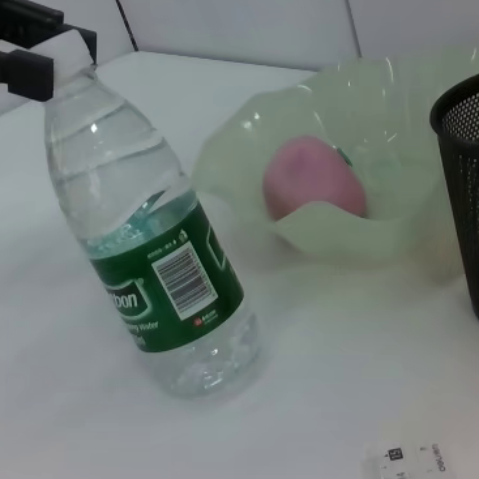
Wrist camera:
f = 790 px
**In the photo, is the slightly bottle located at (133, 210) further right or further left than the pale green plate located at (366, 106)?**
Left

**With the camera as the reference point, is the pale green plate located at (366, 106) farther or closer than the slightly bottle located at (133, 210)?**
Farther

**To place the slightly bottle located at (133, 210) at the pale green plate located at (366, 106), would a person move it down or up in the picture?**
Up

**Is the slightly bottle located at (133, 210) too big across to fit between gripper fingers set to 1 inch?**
Yes

